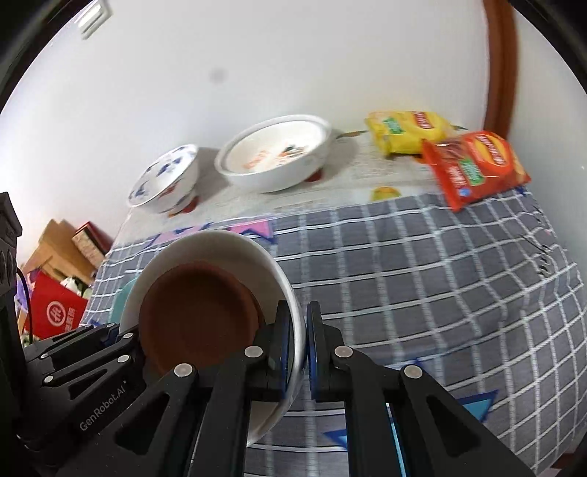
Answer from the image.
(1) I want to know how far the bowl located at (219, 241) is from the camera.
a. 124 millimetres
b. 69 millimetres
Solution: a
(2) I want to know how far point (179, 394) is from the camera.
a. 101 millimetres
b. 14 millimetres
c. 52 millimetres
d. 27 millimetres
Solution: c
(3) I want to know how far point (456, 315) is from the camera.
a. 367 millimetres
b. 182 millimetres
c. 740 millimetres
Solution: b
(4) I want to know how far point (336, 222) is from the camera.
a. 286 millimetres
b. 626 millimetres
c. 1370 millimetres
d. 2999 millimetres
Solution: a
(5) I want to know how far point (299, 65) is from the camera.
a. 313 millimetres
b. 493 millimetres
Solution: a
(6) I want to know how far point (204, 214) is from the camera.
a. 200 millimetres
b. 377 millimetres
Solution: b
